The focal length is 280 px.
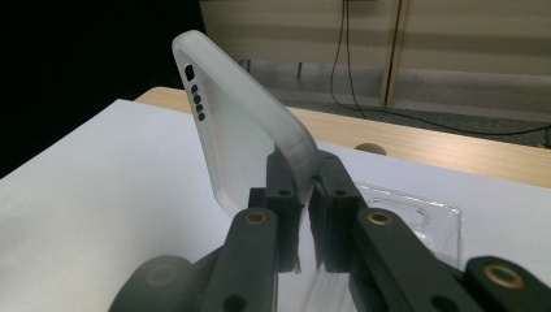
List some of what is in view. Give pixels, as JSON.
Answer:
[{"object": "lid", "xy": [241, 142]}]

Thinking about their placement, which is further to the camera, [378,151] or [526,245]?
[378,151]

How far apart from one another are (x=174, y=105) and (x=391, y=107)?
1327mm

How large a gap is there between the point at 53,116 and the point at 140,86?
0.324 m

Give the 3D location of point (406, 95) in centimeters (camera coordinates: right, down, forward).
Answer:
(75.4, -34.5, 162.0)

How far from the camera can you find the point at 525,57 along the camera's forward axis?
1173 mm

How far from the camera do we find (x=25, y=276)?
332mm

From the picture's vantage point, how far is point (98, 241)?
0.354 meters

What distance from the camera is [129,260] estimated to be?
1.075 feet

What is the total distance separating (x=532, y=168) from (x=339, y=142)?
0.257 metres

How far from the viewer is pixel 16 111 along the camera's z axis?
0.761 m

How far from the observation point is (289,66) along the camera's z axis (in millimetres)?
2107

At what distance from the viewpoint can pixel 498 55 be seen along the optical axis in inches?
47.39

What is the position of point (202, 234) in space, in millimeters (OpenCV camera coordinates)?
(-88, 96, 341)

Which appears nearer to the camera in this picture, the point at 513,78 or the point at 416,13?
the point at 416,13

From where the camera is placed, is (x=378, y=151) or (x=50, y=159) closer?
(x=378, y=151)

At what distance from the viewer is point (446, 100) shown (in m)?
1.537

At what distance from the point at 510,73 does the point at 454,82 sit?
41.0 centimetres
